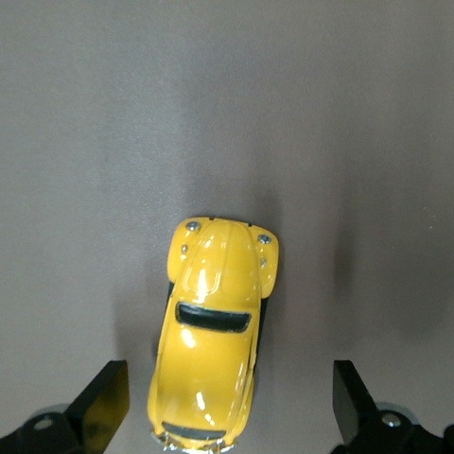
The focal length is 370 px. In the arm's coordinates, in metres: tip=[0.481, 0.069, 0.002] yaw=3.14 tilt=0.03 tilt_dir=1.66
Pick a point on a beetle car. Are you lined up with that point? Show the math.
Beetle car: pixel (215, 323)
Spot straight below the gripper: (231, 369)
Gap right in the picture: about -0.004 m
Gap up in the picture: about 0.029 m
Picture right, in the arm's axes = (cos(yaw), sin(yaw)) = (cos(3.14), sin(3.14)) = (-1.000, 0.002)
Picture up, in the arm's axes = (-sin(yaw), cos(yaw)) = (-0.002, -1.000)
Move = gap right * picture right + gap up * picture up = -0.004 * (-1.000, 0.002) + 0.029 * (-0.002, -1.000) = (0.004, -0.029) m
Goal = tip + move = (0.481, 0.069) + (0.004, -0.029) = (0.485, 0.040) m
Distance to move = sqrt(0.004^2 + (-0.029)^2) = 0.029 m
Lined up (within 0.02 m)? 0.029 >= 0.02, so no
